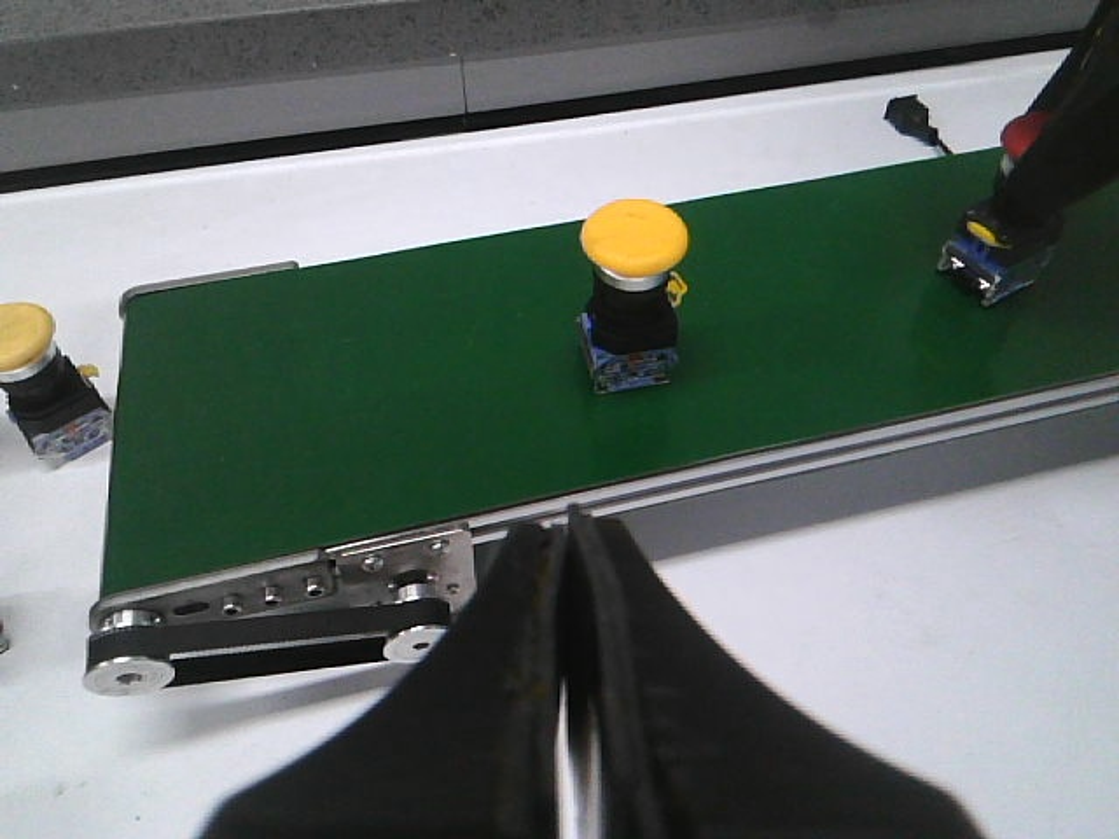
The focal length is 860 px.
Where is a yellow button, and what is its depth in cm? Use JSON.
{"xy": [635, 236], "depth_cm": 30.5}
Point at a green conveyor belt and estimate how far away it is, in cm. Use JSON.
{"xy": [305, 409], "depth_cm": 35.1}
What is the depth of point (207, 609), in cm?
30.5
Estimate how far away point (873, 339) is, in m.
0.37
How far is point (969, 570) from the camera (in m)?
0.38
